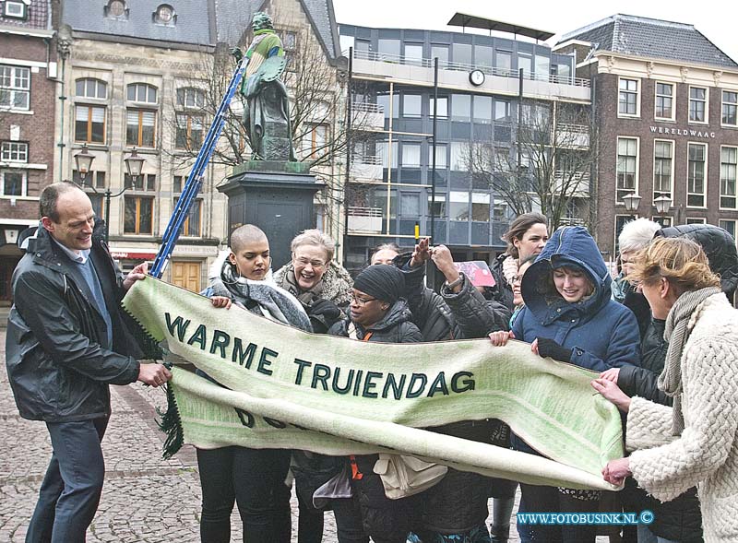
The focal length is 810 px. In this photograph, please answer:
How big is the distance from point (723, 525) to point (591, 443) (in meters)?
0.99

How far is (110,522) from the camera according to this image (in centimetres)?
583

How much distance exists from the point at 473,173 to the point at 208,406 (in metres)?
37.7

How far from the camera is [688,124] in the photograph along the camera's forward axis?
45.7 metres

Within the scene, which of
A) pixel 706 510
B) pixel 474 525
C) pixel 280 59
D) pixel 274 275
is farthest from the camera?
pixel 280 59

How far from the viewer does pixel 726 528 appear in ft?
9.19

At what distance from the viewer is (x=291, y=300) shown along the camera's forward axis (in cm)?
469

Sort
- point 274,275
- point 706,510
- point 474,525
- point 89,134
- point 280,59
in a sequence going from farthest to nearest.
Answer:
point 89,134, point 280,59, point 274,275, point 474,525, point 706,510

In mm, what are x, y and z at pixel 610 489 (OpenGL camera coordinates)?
(1001, -903, -3369)

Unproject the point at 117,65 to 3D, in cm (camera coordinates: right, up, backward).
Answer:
(-1164, 952, -3759)

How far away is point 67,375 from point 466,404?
2065 mm

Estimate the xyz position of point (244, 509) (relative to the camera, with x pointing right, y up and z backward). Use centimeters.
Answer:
(-66, -125, -428)

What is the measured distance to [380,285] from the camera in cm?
442

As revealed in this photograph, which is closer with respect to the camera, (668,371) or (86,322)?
(668,371)

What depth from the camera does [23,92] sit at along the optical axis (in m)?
36.1

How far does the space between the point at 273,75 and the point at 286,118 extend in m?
0.69

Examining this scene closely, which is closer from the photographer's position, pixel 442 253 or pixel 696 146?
pixel 442 253

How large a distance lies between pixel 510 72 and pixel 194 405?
4317 cm

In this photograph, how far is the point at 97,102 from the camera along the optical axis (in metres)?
37.2

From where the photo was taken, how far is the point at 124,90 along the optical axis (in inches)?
1480

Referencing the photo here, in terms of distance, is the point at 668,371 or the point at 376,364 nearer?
the point at 668,371

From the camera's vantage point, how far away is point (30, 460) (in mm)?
7656

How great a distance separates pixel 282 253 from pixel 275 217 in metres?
0.58
